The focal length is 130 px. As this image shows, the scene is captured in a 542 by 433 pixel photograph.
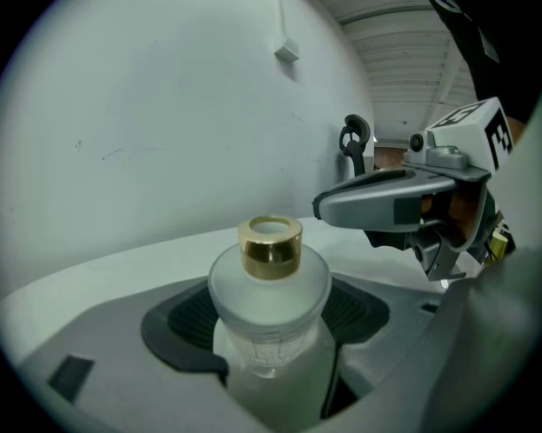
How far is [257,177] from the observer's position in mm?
355

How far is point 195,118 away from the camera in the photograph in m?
0.213

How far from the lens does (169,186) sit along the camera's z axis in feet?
0.723

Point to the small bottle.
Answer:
[268, 292]

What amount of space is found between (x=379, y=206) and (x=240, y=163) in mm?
310

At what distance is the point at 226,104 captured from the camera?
244mm

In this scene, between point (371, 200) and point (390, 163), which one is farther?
point (390, 163)

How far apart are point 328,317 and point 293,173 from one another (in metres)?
0.436

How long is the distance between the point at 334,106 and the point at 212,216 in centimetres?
80.2

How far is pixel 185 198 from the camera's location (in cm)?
24.8

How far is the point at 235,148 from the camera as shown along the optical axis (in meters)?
0.292

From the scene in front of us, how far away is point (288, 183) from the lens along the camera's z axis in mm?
438

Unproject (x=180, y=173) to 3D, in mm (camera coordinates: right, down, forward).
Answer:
(-184, -87, 229)

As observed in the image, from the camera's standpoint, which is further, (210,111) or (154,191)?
(210,111)

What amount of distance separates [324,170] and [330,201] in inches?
22.01

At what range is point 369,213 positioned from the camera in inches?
3.07

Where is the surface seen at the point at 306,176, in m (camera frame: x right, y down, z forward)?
(0.141, -0.160, 0.495)

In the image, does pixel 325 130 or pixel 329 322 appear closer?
pixel 329 322
